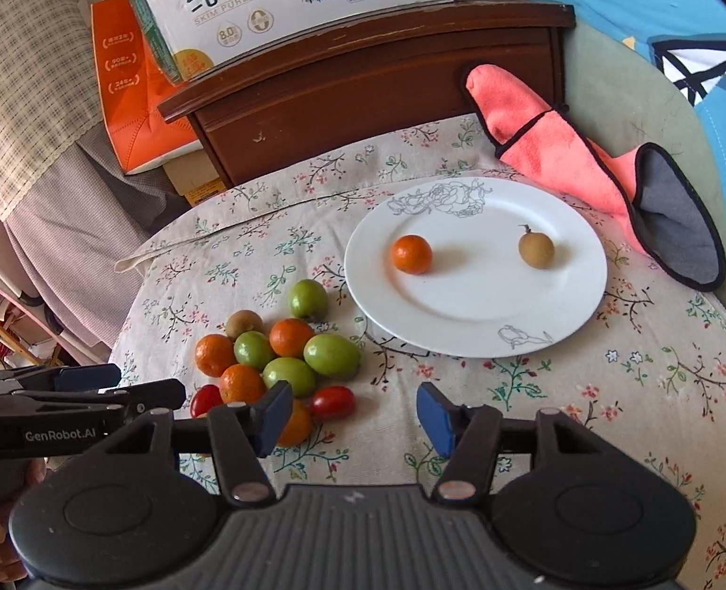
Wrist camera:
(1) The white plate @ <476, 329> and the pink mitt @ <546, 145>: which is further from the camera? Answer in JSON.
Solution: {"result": "pink mitt"}
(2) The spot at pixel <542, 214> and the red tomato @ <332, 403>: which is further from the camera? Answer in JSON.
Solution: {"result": "spot at pixel <542, 214>"}
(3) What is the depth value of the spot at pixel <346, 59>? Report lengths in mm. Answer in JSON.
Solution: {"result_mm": 309}
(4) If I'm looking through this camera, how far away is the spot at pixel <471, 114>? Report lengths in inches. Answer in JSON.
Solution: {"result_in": 14}
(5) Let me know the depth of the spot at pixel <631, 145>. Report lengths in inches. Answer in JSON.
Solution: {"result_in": 10}
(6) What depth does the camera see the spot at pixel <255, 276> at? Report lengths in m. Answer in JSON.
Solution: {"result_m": 0.32}
